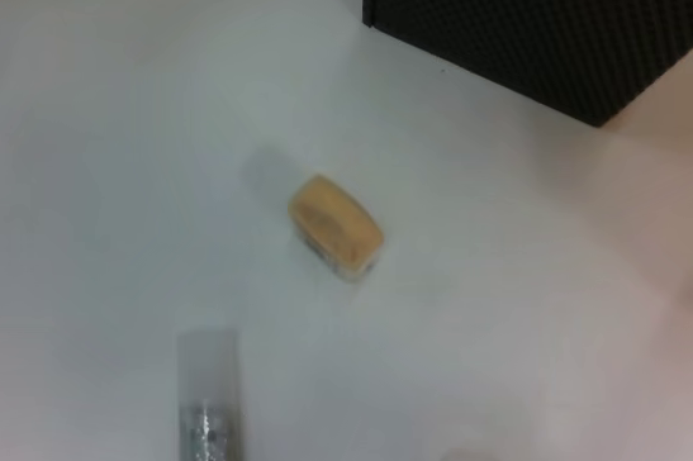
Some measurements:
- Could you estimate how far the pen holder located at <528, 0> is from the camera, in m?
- roughly 0.164 m
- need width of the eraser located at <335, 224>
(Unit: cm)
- roughly 1.5 cm
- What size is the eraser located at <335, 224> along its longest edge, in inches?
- roughly 1.0 in
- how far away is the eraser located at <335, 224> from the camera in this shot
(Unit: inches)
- roughly 6.9 in
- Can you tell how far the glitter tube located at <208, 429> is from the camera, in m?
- roughly 0.190 m
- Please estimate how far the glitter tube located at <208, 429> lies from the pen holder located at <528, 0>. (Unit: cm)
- roughly 12.4 cm
